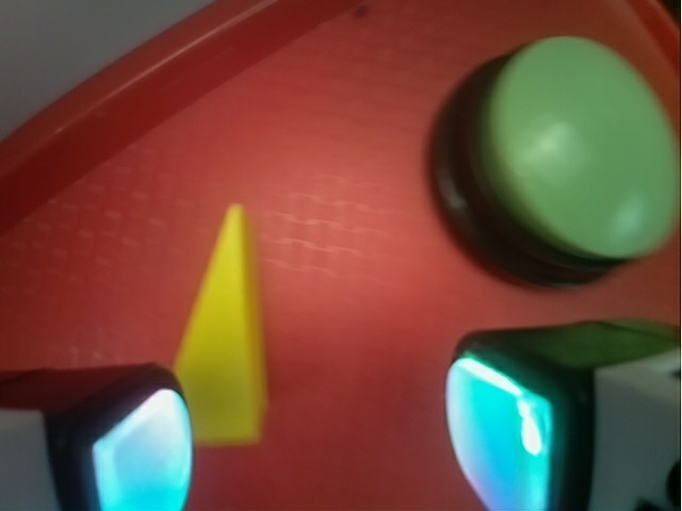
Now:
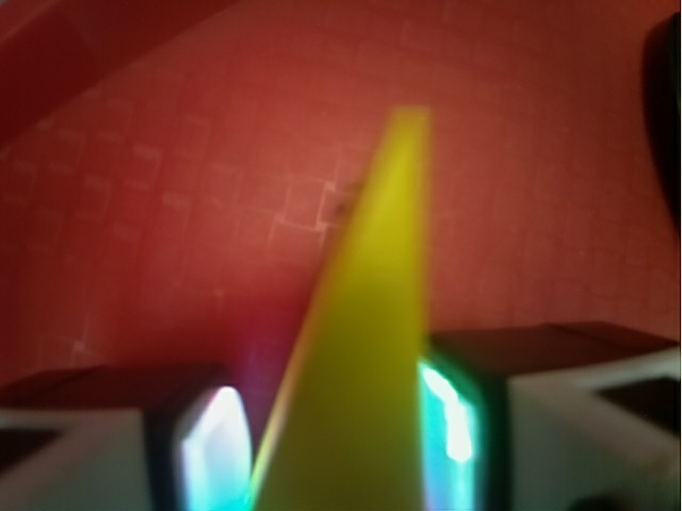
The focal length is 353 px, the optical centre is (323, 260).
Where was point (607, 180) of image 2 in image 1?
[407, 208]
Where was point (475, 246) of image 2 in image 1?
[316, 255]
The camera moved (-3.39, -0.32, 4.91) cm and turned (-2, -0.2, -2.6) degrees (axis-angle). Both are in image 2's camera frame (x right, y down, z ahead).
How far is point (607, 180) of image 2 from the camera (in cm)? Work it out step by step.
Match in image 1: (407, 208)
Lens distortion: too large to triangulate
Estimated depth ≈ 7.6 cm
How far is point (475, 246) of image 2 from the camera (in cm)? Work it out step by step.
Match in image 1: (316, 255)
Lens distortion: small
Without the rotation = (316, 255) rotated by (2, 0.2, 2.6) degrees = (318, 242)
Shift in x = 318 − 475 = -157 px
Pixels from centre = 318 − 323 = -5 px
Depth = (focal length × move right − pixels from centre × move ahead) ÷ shift = (353 × (-3.39) − (-5) × 4.91) ÷ (-157) = (-1196.67 − (-24.55)) ÷ (-157) = -1172.12 ÷ (-157) = 7.5 cm
